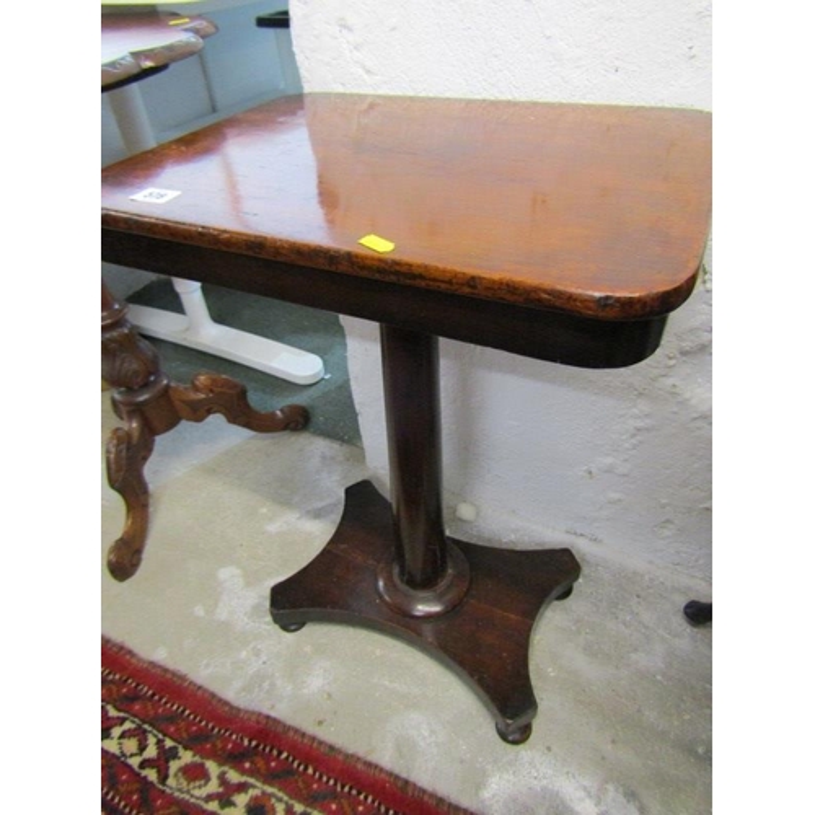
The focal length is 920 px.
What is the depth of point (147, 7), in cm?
147.6
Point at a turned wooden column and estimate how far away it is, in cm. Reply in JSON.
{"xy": [418, 481], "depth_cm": 115.3}
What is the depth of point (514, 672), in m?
1.157
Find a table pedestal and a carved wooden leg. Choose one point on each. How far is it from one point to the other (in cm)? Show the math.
Table pedestal: at (424, 561), depth ≈ 121.7 cm
Carved wooden leg: at (157, 419), depth ≈ 148.5 cm
Difference in the image plane ≈ 46.6 cm
Depth difference = 148.5 − 121.7 = 26.8 cm
Distance = √(difference in the image plane² + depth difference²) = √(46.6² + 26.8²) = 53.8 cm
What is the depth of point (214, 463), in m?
1.593
